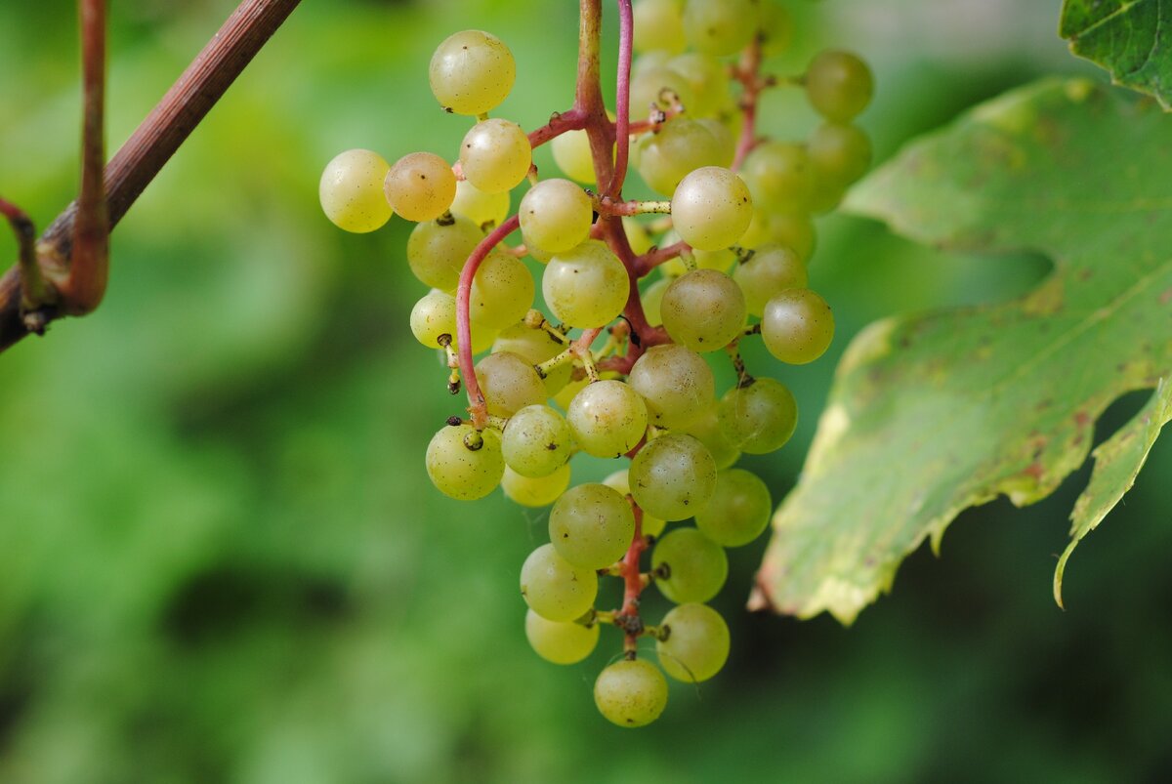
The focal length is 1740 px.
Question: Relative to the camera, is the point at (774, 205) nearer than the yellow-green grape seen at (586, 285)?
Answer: no

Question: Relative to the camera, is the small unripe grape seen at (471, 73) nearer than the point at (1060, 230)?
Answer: yes

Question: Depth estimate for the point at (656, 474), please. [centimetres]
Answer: 26.5

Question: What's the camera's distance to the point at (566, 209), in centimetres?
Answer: 25.7

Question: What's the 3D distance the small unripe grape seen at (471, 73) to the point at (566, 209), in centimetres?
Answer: 2.9

